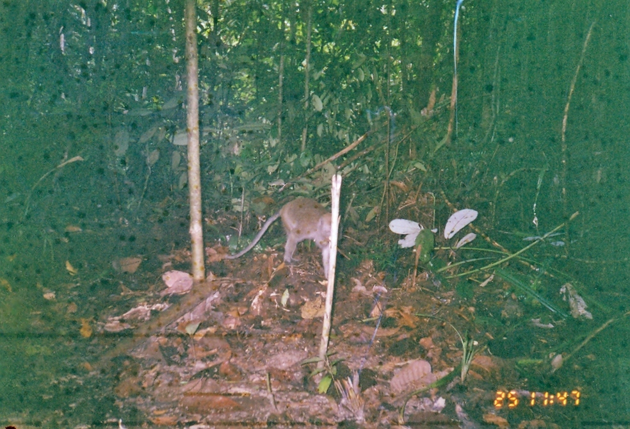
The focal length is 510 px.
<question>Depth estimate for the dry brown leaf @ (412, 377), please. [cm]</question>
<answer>183.5 cm</answer>
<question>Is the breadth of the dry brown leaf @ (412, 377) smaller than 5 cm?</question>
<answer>No</answer>
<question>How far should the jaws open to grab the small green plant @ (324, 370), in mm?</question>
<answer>100 mm</answer>
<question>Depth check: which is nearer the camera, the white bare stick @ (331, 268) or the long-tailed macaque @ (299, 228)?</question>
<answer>The white bare stick</answer>
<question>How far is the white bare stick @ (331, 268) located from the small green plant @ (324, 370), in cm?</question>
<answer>38.8 cm</answer>
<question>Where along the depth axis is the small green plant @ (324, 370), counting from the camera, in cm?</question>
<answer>182.4 cm</answer>
